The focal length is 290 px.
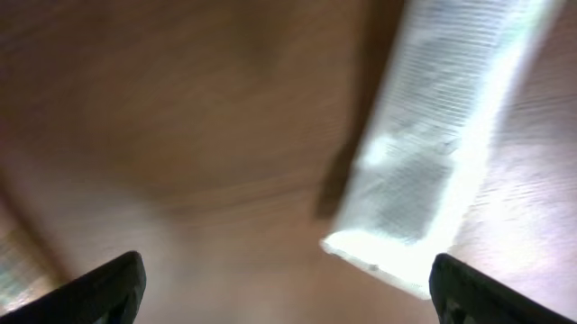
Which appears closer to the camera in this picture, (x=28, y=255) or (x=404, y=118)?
(x=404, y=118)

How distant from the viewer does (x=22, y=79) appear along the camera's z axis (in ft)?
0.720

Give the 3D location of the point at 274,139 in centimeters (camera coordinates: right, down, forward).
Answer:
(-0.8, -1.5, 20.3)

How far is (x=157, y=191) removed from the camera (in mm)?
241

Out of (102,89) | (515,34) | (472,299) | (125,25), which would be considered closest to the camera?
(472,299)

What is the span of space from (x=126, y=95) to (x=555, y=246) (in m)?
0.316

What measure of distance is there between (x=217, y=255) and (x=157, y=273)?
75 mm

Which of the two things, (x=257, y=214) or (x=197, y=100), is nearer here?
(x=197, y=100)

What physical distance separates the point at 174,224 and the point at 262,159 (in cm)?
10.7

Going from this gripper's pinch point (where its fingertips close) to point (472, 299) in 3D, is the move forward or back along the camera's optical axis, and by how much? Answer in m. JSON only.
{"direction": "back", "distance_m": 0.021}

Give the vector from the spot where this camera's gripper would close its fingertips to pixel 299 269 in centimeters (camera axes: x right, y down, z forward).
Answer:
(1.2, 5.8, 15.5)

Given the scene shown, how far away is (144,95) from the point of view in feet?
0.677

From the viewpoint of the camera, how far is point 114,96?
0.211 m

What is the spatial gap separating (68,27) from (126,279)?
19.4 centimetres

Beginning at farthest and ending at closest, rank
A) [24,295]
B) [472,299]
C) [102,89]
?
[24,295]
[102,89]
[472,299]

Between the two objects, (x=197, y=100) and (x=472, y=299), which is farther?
(x=197, y=100)

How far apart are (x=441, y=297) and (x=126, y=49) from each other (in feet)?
0.723

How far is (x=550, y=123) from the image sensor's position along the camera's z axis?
0.547 ft

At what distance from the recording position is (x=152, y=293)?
0.301 meters

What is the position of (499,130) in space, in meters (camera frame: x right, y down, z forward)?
(0.128, -0.018, 0.173)

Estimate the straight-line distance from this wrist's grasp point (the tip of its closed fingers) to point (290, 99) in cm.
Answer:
12.0

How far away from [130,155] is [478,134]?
0.805 ft

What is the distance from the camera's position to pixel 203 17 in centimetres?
17.7

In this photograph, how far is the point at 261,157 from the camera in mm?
210

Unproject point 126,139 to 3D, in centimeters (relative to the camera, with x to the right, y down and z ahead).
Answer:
(-12.3, -1.6, 22.5)

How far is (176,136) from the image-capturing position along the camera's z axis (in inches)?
8.49

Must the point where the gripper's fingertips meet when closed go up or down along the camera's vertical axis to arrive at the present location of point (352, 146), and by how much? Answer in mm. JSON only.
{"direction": "up", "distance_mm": 45}
